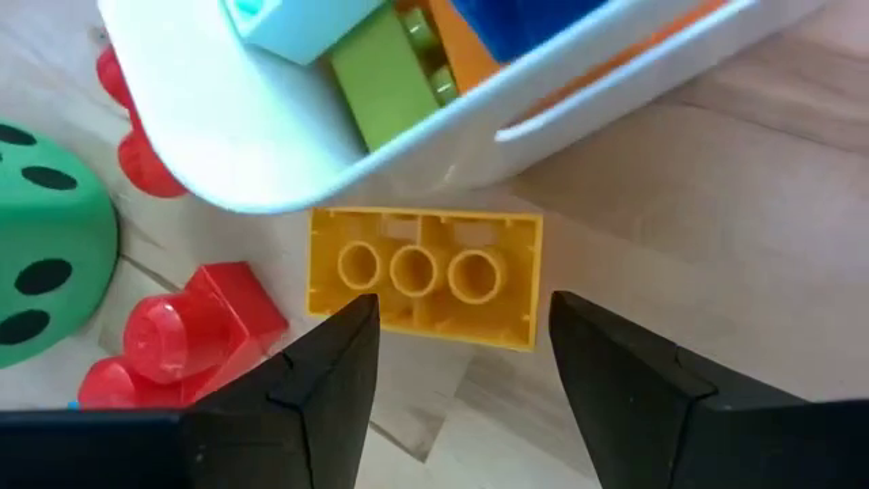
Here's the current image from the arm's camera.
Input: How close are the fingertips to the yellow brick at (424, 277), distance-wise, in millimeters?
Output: 17
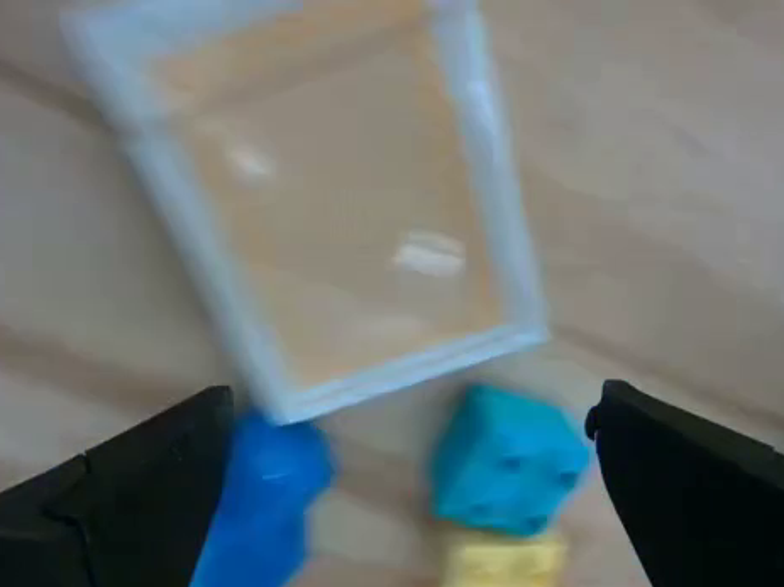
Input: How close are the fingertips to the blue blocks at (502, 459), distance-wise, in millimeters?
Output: 40
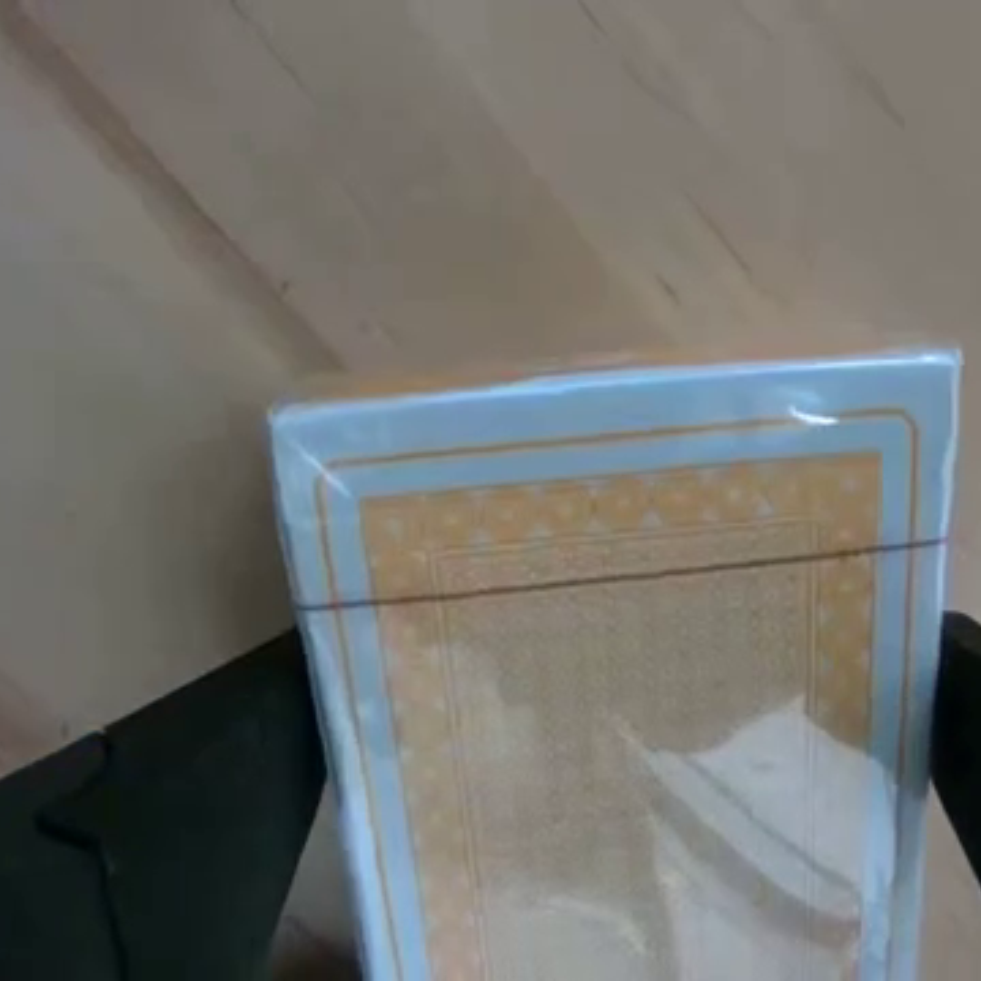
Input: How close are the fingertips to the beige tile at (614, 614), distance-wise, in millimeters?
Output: 25
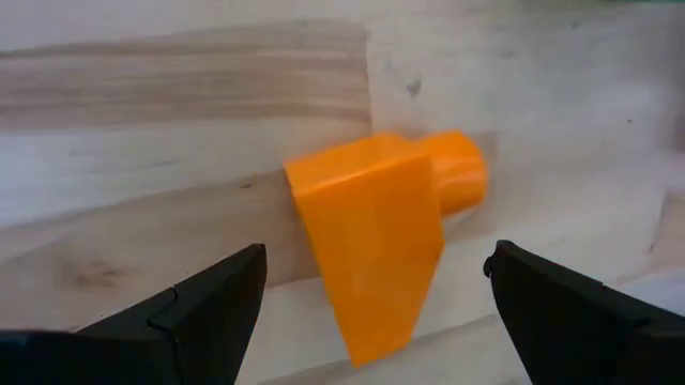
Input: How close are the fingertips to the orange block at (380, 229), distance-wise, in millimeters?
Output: 21
